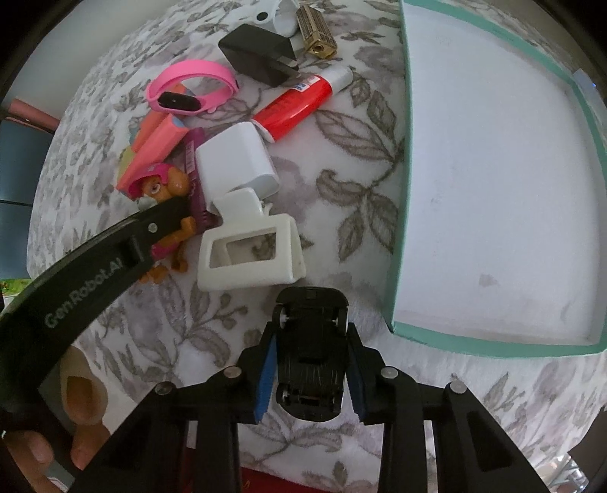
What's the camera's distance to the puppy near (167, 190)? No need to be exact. roughly 12cm
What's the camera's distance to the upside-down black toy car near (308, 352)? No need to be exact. roughly 10cm
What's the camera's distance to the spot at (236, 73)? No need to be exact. roughly 14cm
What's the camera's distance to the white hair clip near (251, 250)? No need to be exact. roughly 14cm
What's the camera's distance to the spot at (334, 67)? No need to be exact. roughly 11cm
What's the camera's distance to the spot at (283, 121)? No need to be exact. roughly 12cm
